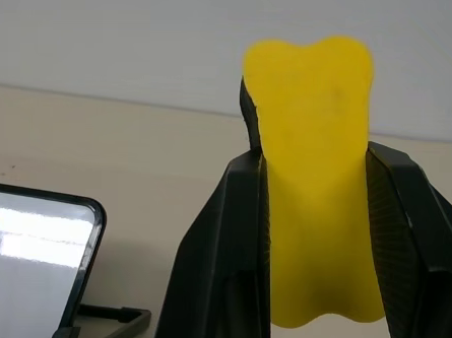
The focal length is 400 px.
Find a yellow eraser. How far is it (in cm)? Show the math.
Location: (317, 175)
Opposite edges: (306, 45), (321, 315)
Size in pixels = √((321 - 306)² + (315 - 45)²) = 270 px
Physical size ≈ 6.4 cm
Distance = focal length · physical size / size in pixels = 400 · 6.4 / 270 = 9.5 cm
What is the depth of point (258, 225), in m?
0.067
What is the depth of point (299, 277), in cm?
9.3
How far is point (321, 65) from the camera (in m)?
0.097
